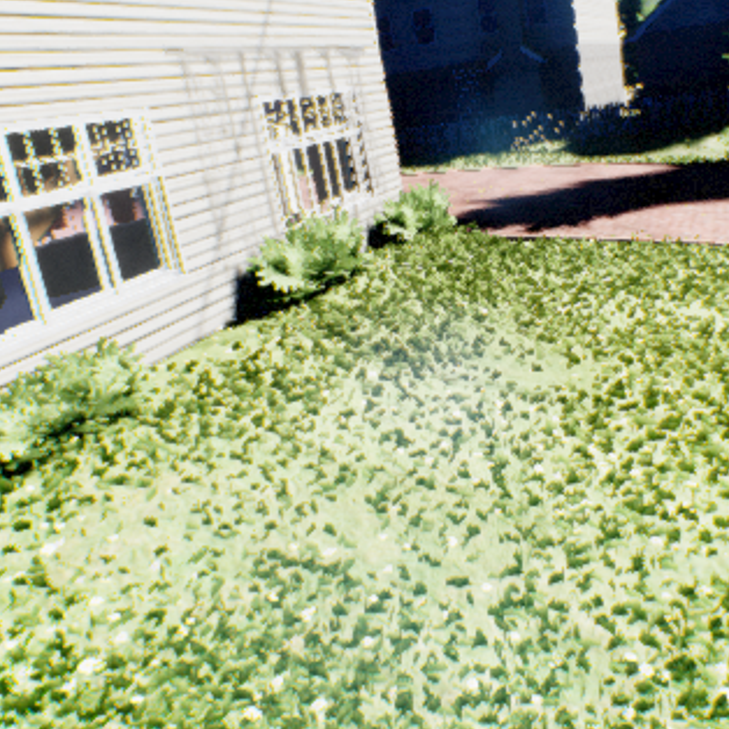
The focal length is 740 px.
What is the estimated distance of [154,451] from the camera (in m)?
6.77

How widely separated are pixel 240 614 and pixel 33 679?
1.17m

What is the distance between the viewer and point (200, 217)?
31.6 feet

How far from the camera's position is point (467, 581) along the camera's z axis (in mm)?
5310

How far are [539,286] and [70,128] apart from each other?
21.2 feet

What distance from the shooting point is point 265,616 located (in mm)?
5198

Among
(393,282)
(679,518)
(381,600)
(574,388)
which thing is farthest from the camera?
(393,282)

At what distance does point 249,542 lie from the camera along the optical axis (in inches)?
235

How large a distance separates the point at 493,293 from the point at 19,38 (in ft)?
20.8

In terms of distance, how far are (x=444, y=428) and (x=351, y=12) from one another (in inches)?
347

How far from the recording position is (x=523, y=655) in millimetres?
4656

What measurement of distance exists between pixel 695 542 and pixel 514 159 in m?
22.2

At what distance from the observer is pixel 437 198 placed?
14.4 metres

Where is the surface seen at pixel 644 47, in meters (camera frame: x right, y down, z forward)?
(10.97, -12.41, 26.46)

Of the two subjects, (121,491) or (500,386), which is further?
(500,386)

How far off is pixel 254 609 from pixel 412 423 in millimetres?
2502

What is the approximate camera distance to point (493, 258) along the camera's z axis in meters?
11.8

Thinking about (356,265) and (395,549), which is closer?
(395,549)

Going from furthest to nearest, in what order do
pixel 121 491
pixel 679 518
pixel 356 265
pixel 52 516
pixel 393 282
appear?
pixel 356 265, pixel 393 282, pixel 121 491, pixel 52 516, pixel 679 518

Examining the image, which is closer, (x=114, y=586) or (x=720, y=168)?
(x=114, y=586)

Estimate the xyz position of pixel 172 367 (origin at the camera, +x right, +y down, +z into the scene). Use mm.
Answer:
(-2077, -28, 8868)

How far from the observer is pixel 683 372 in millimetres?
7857

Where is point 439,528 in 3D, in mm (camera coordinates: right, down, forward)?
(609, 1197, 5812)
